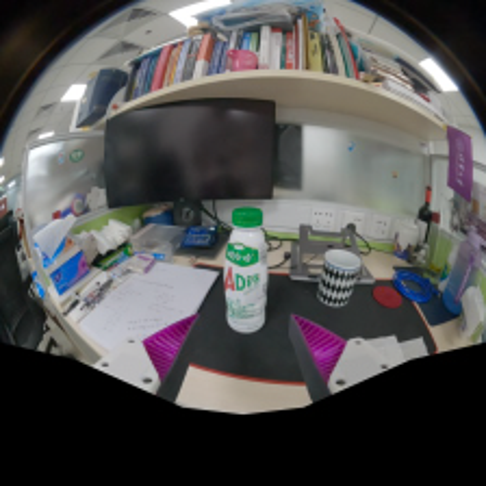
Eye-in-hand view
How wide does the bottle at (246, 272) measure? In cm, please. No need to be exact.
The bottle at (246, 272): about 5 cm.
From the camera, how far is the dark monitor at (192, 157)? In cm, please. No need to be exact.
Approximately 50 cm.
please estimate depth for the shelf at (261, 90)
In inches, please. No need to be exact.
It's about 15 in away.
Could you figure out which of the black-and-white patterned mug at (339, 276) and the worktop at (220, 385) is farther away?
Probably the black-and-white patterned mug.
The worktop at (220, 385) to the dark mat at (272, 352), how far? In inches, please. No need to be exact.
About 4 in apart.
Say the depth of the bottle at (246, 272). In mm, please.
241 mm or so.
